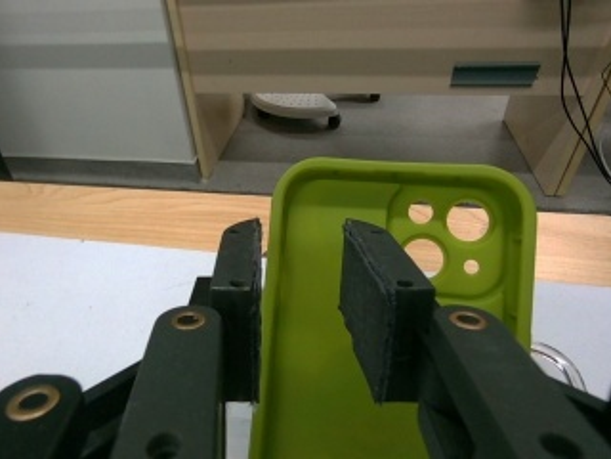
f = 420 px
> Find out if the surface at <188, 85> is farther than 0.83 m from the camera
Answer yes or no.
yes
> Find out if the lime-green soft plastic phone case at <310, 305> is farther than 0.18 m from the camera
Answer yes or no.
no
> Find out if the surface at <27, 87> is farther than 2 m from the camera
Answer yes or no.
no
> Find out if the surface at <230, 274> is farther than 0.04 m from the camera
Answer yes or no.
yes
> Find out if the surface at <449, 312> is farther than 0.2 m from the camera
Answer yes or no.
no
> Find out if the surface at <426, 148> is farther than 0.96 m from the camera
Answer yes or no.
yes
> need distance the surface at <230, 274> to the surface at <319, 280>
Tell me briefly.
Roughly 0.04 m in a straight line.
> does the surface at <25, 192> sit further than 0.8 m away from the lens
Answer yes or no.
no
